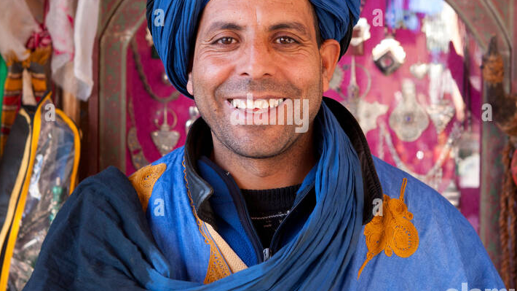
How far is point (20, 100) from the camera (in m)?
2.46
